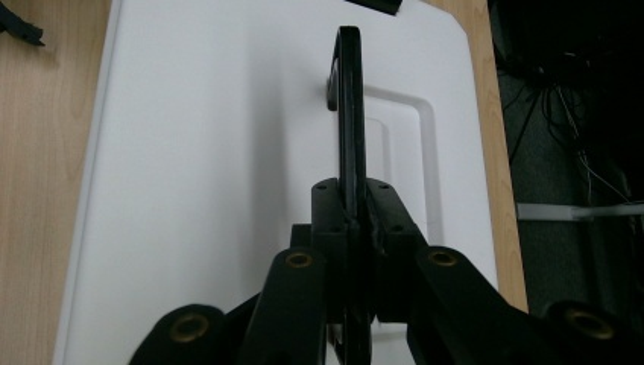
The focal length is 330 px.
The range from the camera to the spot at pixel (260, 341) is 0.05m.
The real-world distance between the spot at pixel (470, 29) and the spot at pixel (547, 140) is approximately 1.22m.
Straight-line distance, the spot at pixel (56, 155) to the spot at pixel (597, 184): 1.86m.
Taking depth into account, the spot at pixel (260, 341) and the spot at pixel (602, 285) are 1.85m apart.
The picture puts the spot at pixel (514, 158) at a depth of 1.29m.
